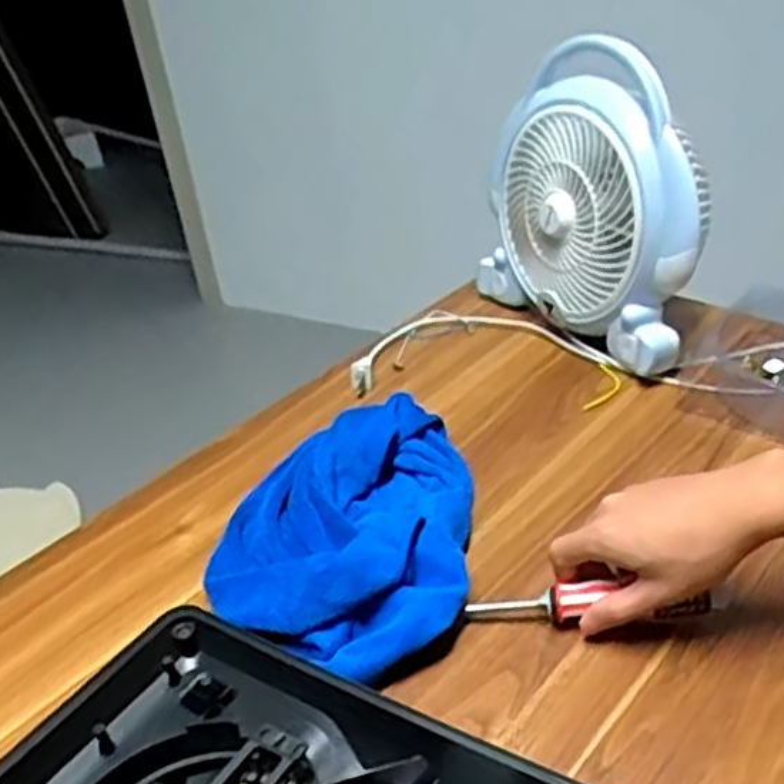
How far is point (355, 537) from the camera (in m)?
0.585
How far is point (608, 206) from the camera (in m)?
0.760
